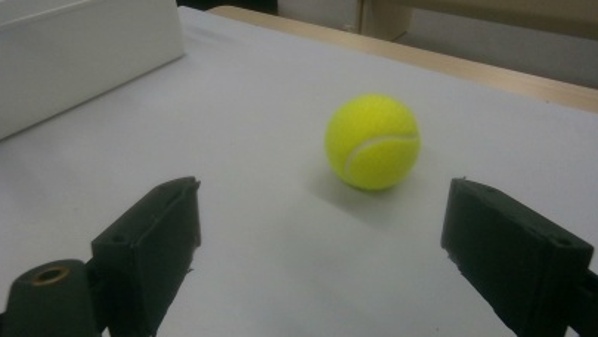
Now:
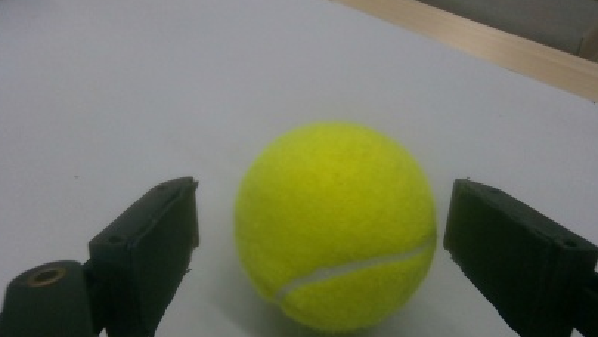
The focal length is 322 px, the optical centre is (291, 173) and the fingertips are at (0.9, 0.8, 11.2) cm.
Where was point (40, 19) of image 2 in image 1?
[192, 73]
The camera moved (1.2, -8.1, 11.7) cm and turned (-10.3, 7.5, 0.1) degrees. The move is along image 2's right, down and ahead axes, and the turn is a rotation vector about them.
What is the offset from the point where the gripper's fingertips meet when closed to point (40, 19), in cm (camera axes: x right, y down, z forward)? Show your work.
Match in image 1: (192, 73)
Lens distortion: small
With the camera's turn undone = (192, 73) rotated by (10.3, -7.5, -0.1) degrees = (133, -2)
Shift in x = 133 - 40 = 93 px
Pixels from centre = 133 - 291 = -158 px
Depth = (focal length * move right - pixels from centre * move ahead) / shift = (322 * 1.2 - (-158) * 11.7) / 93 = (386.4 - (-1848.6)) / 93 = 2235 / 93 = 24.0 cm
Right of the camera ~ -18.9 cm
Down from the camera ~ -11.6 cm
From the fingertips = (right, down, depth) - fingertips = (-18.9, -11.6, 24.0) - (0.9, 0.8, 11.2) = (-19.8, -12.4, 12.8) cm
Between the fingers? no
